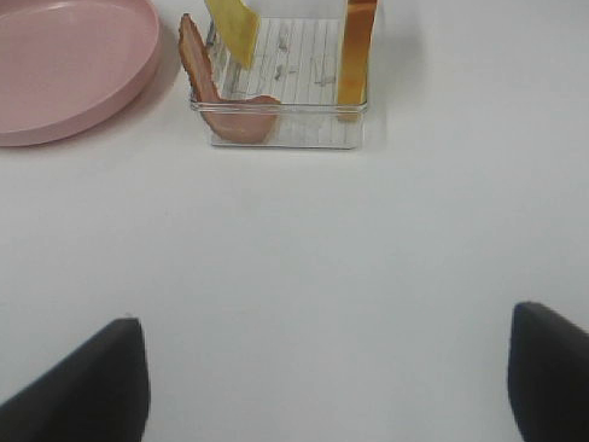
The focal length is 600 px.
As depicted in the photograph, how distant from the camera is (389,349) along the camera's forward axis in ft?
1.195

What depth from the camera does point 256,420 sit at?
1.131 ft

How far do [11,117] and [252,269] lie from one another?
0.820 ft

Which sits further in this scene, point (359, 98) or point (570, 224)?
point (359, 98)

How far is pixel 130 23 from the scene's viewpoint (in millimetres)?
557

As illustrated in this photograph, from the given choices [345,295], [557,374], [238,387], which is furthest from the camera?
[345,295]

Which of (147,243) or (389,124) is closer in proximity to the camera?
(147,243)

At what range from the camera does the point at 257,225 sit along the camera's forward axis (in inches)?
16.78

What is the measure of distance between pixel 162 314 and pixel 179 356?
0.032 metres

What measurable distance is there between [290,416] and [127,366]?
0.822 feet

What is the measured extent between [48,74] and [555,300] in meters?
0.443

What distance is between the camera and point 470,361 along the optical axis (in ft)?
1.171

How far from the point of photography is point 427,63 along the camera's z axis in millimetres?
522

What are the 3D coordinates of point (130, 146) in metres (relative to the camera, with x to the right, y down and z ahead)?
(-0.128, -0.059, 0.479)

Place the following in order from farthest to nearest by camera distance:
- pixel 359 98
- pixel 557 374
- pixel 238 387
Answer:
pixel 359 98, pixel 238 387, pixel 557 374

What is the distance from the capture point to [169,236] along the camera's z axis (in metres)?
0.425

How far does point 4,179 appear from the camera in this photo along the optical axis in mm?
465

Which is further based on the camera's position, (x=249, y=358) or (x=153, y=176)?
(x=153, y=176)

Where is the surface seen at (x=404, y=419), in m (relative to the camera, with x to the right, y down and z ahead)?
(0.061, 0.110, 0.339)

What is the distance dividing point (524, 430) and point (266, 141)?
0.375 metres

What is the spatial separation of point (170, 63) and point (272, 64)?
0.090 metres

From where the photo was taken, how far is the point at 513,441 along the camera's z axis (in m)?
0.329

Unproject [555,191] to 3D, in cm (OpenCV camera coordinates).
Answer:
(18.8, -2.1, 42.9)
